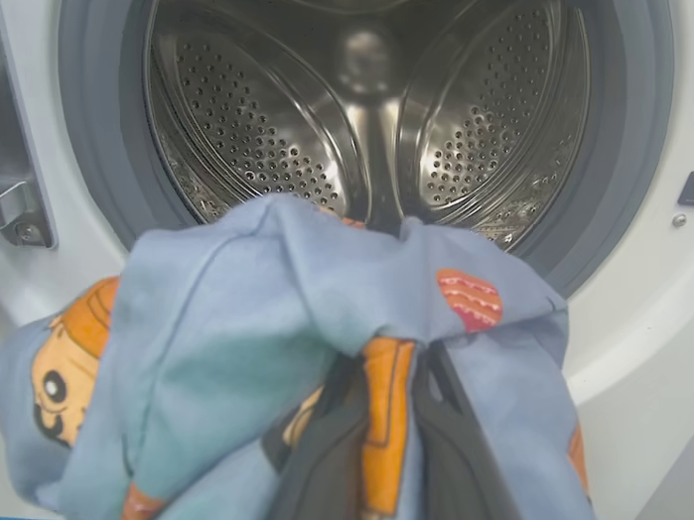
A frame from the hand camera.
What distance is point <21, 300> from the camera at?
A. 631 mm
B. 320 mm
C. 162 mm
B
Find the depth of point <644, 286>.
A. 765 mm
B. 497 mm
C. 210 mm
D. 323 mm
D
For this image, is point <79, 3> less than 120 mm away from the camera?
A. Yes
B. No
B
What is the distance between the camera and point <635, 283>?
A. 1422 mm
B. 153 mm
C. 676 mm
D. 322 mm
D
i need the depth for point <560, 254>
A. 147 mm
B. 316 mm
B
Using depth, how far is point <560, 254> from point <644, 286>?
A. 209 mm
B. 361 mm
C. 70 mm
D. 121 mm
C
